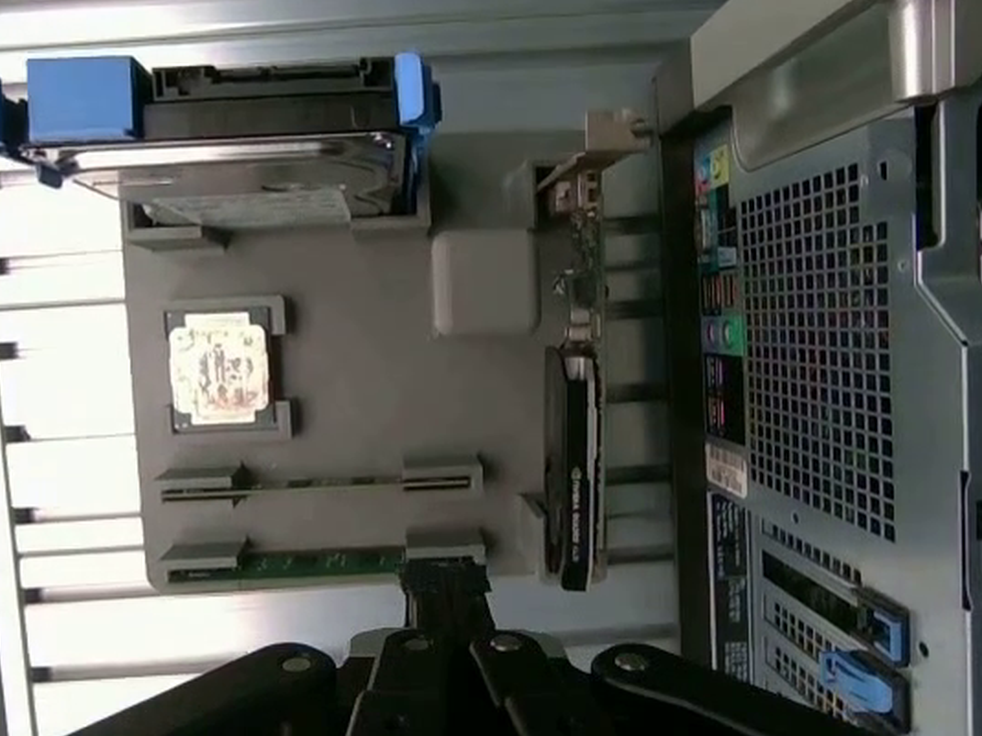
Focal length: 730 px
Question: the square silver processor chip at pixel (219, 360), width
(A) 0.009 m
(B) 0.004 m
(C) 0.020 m
(D) 0.044 m
Answer: D

Question: Give me the depth of the square silver processor chip at pixel (219, 360).
(A) 0.207 m
(B) 0.320 m
(C) 0.766 m
(D) 0.495 m
Answer: B

